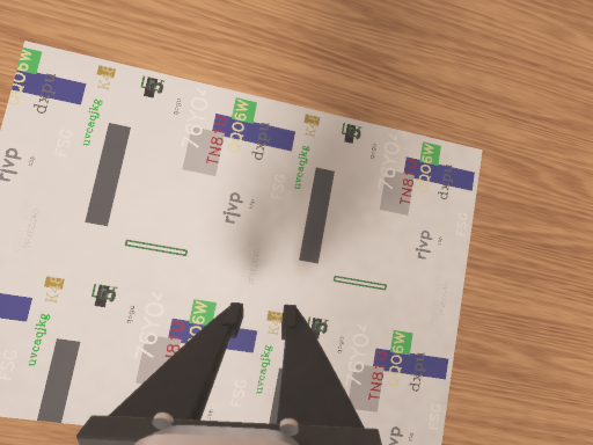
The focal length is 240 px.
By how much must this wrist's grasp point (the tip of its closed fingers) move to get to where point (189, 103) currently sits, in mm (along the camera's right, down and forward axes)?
(-49, -120, 22)

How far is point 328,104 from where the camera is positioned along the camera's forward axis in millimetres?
158

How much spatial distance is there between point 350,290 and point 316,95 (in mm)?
129

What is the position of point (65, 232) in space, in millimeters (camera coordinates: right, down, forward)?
(-134, 6, 138)

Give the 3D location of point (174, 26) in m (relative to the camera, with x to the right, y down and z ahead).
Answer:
(-0.077, -0.123, 0.150)

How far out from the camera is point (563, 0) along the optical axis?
0.180 metres

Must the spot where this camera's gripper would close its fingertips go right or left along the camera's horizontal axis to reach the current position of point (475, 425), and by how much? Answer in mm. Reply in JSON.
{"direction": "right", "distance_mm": 136}

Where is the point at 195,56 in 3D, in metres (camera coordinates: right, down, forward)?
(-0.064, -0.105, 0.150)

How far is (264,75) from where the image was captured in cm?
15.4

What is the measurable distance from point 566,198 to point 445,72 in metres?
0.127

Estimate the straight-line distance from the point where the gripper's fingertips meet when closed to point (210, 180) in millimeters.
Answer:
84

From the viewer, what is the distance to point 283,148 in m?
0.153

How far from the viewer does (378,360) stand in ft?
0.503

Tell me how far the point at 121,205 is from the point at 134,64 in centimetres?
8.7

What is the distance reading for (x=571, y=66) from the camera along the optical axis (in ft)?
0.586

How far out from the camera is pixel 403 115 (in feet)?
0.535

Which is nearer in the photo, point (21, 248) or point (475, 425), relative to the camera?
point (21, 248)

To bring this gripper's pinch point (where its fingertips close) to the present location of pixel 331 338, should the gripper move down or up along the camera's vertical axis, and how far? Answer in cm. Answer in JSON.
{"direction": "down", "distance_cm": 2.7}

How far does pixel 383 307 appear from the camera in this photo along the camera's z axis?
0.510ft

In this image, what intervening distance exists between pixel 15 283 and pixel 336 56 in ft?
0.776

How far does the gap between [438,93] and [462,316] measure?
15.4cm

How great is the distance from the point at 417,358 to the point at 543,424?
0.339 feet

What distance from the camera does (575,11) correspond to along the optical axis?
0.594 feet
